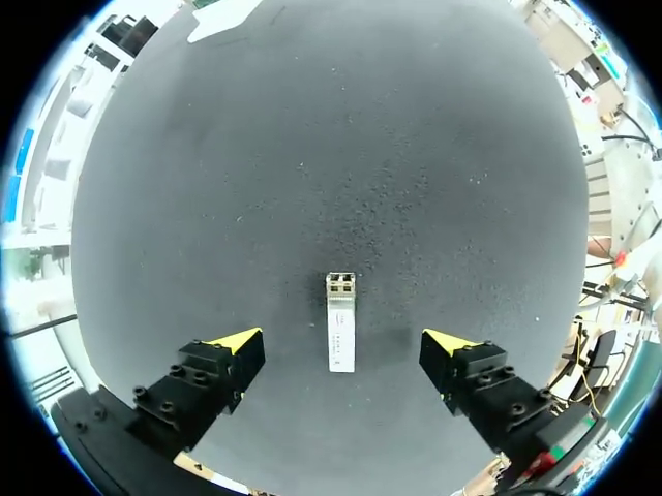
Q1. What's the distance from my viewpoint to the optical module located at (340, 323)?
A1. around 104 mm

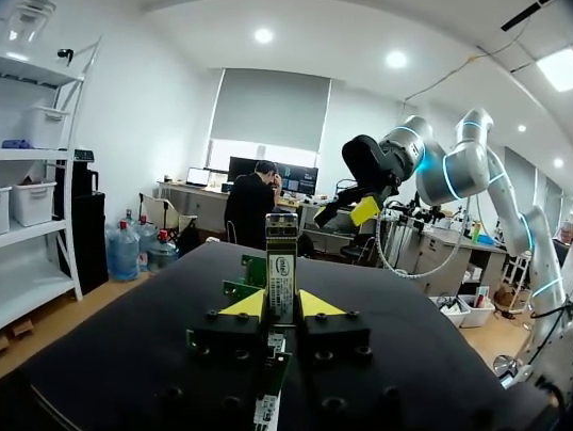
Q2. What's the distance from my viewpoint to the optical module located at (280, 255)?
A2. around 119 mm

